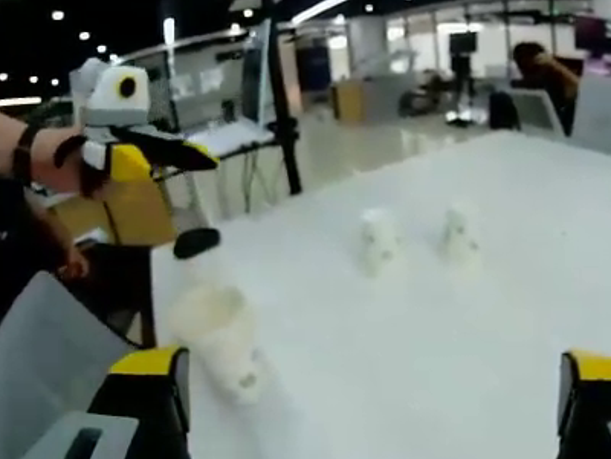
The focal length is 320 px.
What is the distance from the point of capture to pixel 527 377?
0.23 m

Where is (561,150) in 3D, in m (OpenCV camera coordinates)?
(0.770, -0.238, 0.742)

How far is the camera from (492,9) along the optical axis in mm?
4033

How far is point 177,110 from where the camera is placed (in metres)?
5.67

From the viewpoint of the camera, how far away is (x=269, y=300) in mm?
424

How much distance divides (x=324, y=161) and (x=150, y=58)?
4.34 metres

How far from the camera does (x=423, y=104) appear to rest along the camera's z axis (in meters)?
5.08

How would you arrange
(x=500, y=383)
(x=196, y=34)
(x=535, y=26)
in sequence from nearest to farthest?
(x=500, y=383) → (x=535, y=26) → (x=196, y=34)

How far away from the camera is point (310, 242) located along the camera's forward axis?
541 millimetres

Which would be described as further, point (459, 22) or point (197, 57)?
point (197, 57)

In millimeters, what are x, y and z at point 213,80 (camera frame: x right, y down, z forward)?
(-1874, -2758, 5563)

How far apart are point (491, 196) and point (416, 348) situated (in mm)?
408

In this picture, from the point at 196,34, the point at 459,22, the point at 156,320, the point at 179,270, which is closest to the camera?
the point at 156,320

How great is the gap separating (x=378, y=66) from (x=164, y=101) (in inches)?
161.09

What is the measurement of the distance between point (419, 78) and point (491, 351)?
5623mm

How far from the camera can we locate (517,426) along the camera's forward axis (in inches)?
7.52

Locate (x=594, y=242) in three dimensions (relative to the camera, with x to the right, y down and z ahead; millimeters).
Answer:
(441, 28, 354)

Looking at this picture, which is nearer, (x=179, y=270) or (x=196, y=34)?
(x=179, y=270)

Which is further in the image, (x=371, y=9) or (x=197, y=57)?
(x=197, y=57)

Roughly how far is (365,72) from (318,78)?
89.6cm

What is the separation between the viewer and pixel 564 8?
9.984 feet

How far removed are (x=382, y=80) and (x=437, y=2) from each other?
6.431 ft

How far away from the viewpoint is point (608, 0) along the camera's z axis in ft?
6.77
